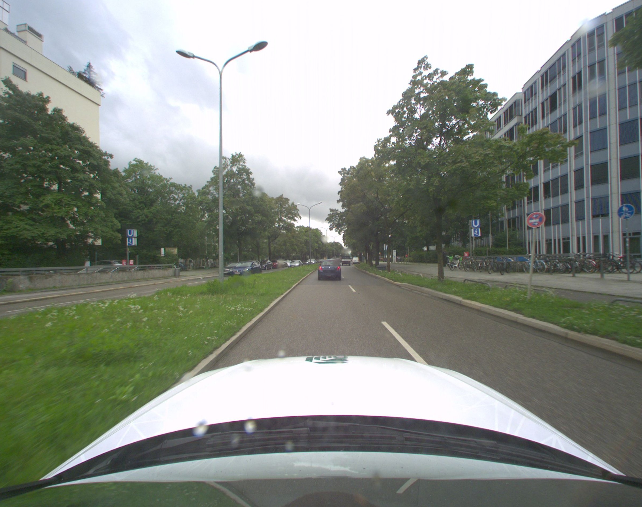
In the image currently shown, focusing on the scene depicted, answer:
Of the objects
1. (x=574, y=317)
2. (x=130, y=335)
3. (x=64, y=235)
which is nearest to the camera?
(x=130, y=335)

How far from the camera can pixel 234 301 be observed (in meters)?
7.98

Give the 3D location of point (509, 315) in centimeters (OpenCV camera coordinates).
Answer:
(466, 150, 633)

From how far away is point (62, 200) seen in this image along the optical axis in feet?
67.2

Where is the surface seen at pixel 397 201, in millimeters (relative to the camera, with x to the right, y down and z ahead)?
(3547, -2390, 12092)

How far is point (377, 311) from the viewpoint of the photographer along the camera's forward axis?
7550 mm

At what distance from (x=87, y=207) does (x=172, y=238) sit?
16.9 metres

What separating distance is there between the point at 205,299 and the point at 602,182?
1356 inches

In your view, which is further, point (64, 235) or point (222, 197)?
point (64, 235)

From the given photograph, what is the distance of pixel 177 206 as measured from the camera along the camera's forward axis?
36.5m

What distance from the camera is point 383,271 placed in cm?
2658

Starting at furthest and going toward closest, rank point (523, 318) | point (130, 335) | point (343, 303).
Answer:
point (343, 303)
point (523, 318)
point (130, 335)

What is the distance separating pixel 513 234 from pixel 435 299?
31.6 m

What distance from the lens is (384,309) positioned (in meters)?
7.90

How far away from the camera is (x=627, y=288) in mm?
8753

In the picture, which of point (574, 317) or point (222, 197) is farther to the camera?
point (222, 197)

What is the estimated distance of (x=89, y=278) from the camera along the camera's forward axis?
16.7 m

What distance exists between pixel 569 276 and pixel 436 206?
7.78 meters

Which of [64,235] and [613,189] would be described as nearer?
[64,235]

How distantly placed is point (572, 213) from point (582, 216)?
1.30 meters

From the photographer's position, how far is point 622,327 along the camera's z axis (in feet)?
14.6

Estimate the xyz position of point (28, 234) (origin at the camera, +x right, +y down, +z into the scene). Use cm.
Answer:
(-2058, -128, 1844)

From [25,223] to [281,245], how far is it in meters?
50.5
